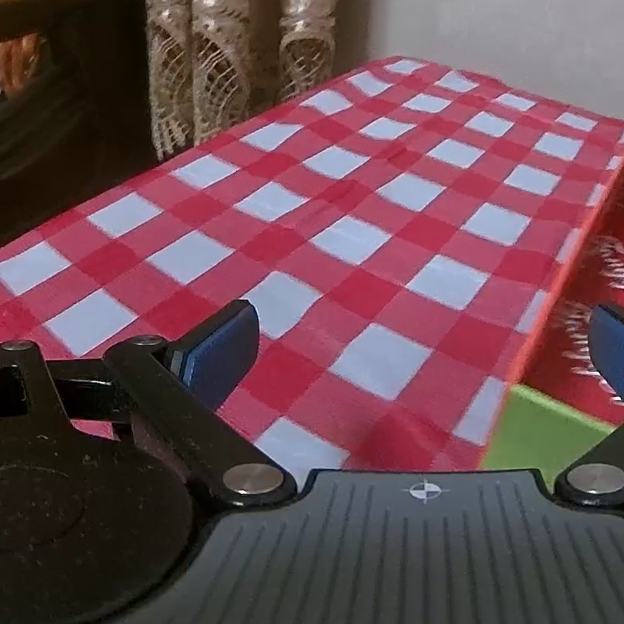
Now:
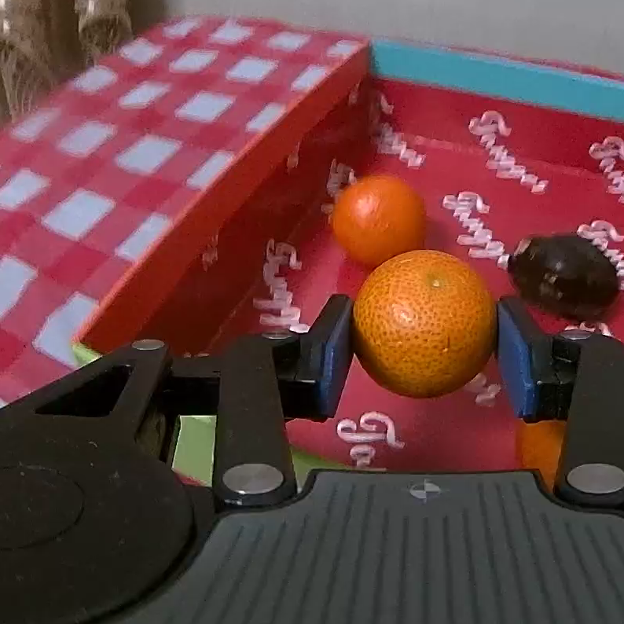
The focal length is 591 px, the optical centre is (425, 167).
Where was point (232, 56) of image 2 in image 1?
[466, 108]
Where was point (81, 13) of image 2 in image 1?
[287, 29]
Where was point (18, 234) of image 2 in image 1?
[283, 248]
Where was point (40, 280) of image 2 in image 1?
[323, 301]
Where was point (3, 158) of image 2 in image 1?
[241, 164]
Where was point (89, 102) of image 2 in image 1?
[330, 126]
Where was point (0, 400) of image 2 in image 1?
[296, 425]
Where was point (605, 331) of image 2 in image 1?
out of view
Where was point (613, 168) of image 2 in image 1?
out of view
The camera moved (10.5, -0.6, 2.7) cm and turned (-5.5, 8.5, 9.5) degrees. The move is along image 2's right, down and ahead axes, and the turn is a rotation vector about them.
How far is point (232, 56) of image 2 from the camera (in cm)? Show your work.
In image 1: (466, 108)
Lens distortion: too large to triangulate
Depth by eye ≈ 44.9 cm
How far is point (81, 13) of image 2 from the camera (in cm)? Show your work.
In image 1: (287, 29)
Lens distortion: too large to triangulate
Depth by eye ≈ 52.8 cm
